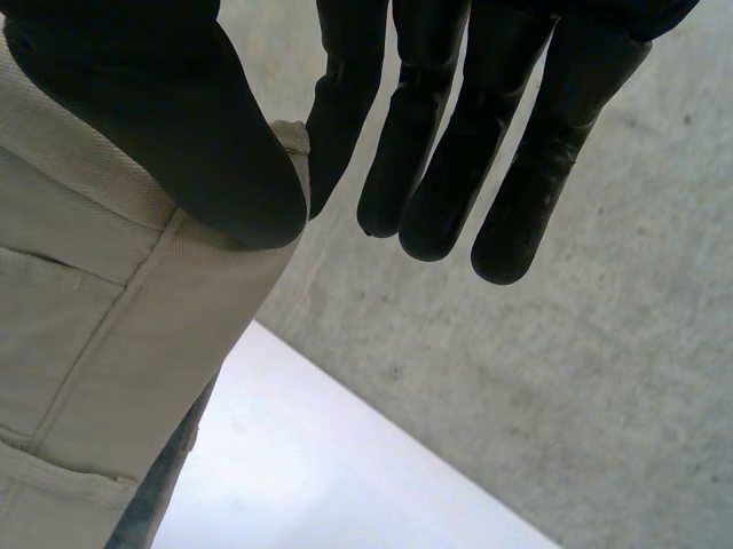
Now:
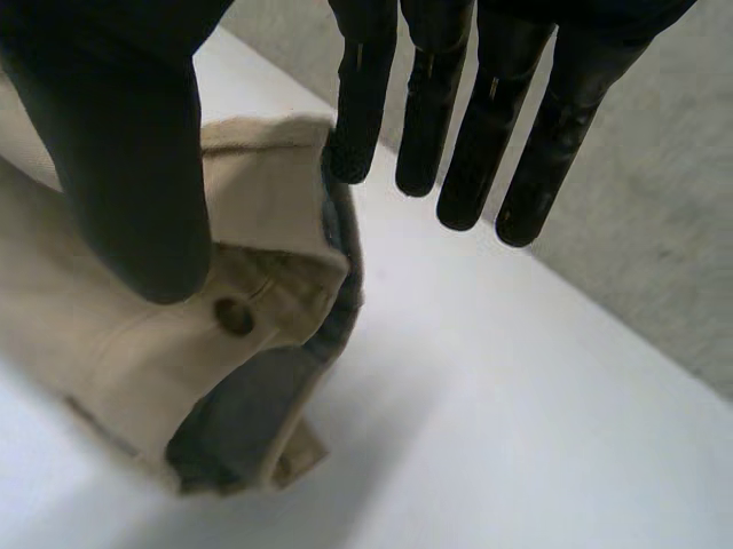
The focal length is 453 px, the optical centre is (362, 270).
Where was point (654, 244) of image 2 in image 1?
[505, 422]
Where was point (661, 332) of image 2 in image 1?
[523, 501]
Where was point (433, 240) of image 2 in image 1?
[305, 444]
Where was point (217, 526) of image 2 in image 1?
out of view
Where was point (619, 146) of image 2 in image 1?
[465, 340]
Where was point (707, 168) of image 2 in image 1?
[532, 360]
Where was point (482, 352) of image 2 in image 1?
out of view
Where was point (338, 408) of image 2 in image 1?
out of view
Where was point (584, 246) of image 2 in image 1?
[451, 424]
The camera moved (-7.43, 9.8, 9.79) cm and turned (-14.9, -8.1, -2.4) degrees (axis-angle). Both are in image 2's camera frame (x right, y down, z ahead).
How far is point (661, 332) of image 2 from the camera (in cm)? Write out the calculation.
Match in image 1: (523, 501)
Lens distortion: small
Without the rotation = (523, 501) rotated by (14.9, 8.1, 2.4) degrees = (573, 383)
Shift in x = 573 - 661 = -88 px
Pixels from centre = 573 - 362 = 211 px
Depth = (focal length * move right - pixels from centre * move ahead) / shift = (453 * (-7.43) - 211 * 9.79) / (-88) = (-3365.79 - 2065.69) / (-88) = -5431.48 / (-88) = 61.7 cm
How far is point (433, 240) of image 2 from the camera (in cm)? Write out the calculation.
Match in image 1: (305, 444)
Lens distortion: small
Without the rotation = (305, 444) rotated by (14.9, 8.1, 2.4) degrees = (367, 317)
Shift in y = 317 - 240 = 77 px
Pixels from centre = 317 - 270 = 47 px
Depth = (focal length * move down - pixels from centre * move ahead) / shift = (453 * 9.8 - 47 * 9.79) / 77 = (4439.4 - 460.13) / 77 = 3979.27 / 77 = 51.7 cm
